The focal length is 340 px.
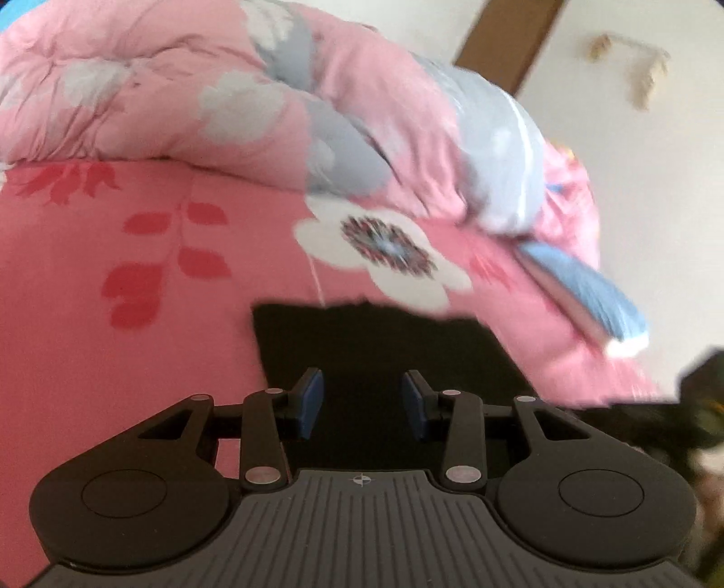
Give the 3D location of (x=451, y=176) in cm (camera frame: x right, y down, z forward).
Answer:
(14.1, -19.9, 50.2)

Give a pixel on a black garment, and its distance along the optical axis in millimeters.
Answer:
(385,344), 250 millimeters

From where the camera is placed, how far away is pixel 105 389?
0.467ft

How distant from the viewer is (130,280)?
0.690 feet

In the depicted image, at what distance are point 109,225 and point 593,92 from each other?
1946 millimetres

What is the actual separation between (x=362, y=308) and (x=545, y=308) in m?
0.404

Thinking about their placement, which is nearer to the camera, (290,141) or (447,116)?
(290,141)

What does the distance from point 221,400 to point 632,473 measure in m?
0.188

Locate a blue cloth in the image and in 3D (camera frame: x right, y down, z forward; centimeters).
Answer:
[583,289], at (39.2, -2.2, 51.6)

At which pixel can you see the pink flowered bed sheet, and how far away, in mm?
(89,253), 207 mm

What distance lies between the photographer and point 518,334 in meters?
0.394

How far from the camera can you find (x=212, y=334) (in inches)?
8.35

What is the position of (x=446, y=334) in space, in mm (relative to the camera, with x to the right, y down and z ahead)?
(72, 28, 290)

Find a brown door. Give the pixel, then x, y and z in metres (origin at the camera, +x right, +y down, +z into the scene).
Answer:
(507, 40), at (0.945, -1.706, 1.594)

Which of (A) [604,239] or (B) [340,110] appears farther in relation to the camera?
(A) [604,239]

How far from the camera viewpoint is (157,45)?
249 mm

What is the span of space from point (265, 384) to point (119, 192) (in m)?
0.272

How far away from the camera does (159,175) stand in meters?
0.329

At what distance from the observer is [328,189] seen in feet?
1.493

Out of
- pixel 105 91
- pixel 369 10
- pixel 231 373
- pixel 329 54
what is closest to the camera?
pixel 231 373

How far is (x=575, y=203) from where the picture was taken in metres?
0.648
